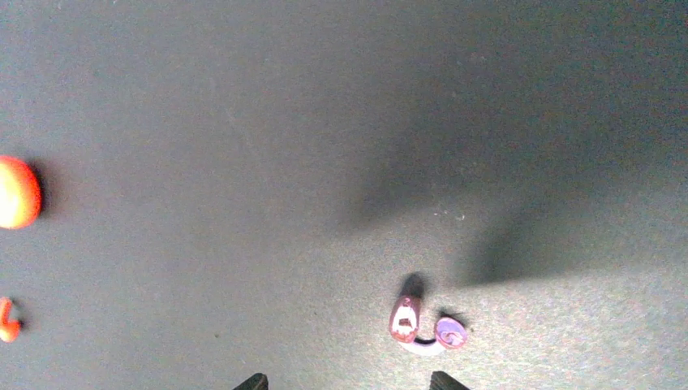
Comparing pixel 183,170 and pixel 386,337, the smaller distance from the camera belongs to pixel 386,337.
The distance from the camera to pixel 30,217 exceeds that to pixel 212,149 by 3 in.
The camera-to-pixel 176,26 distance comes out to 7 in.
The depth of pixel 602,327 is 5 in.
